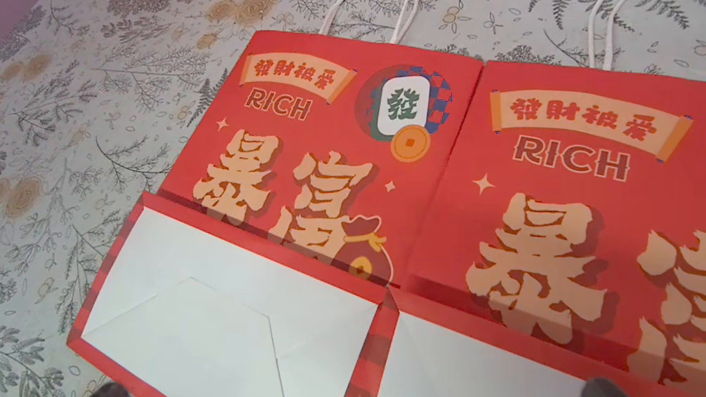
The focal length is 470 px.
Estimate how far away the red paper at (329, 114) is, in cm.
34.5
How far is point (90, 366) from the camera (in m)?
0.311
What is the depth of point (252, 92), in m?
0.385
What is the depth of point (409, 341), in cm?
23.1
